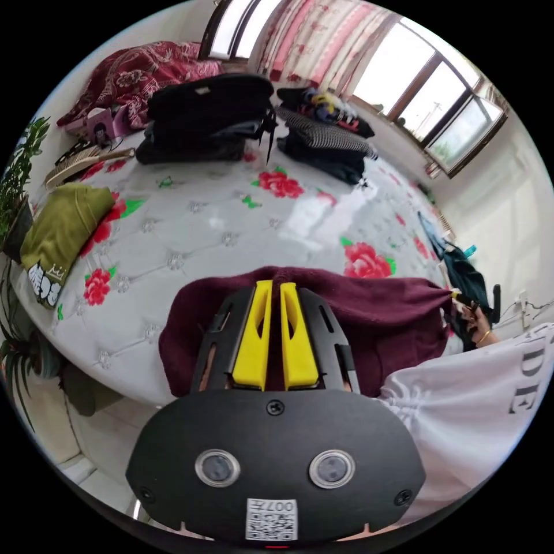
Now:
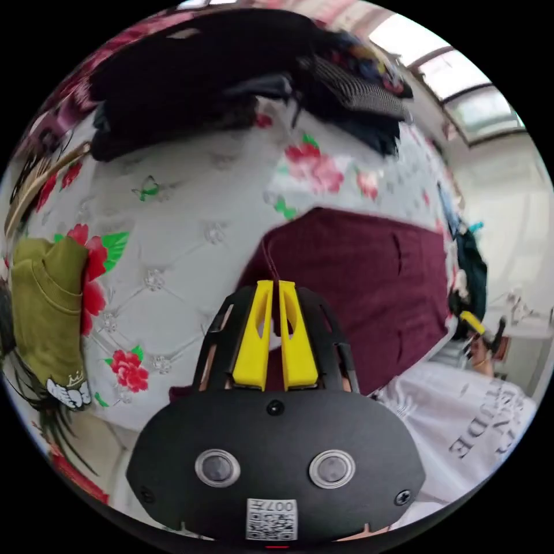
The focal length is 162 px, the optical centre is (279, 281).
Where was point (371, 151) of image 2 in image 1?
[338, 181]
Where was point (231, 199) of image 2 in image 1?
[214, 194]
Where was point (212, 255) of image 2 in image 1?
[190, 220]
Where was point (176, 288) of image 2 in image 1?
[159, 234]
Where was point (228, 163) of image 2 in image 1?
[219, 176]
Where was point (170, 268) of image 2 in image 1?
[160, 222]
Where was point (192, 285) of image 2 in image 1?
[169, 234]
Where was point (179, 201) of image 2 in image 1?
[181, 190]
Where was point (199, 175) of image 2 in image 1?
[199, 180]
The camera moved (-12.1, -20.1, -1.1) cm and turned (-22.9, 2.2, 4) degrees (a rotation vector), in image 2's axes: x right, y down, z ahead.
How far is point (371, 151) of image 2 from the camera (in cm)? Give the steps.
Match in image 1: (338, 181)
Lens distortion: too large to triangulate
Estimated depth ≈ 41.4 cm
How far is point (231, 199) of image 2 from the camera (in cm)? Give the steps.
Match in image 1: (214, 194)
Lens distortion: too large to triangulate
Estimated depth ≈ 26.7 cm
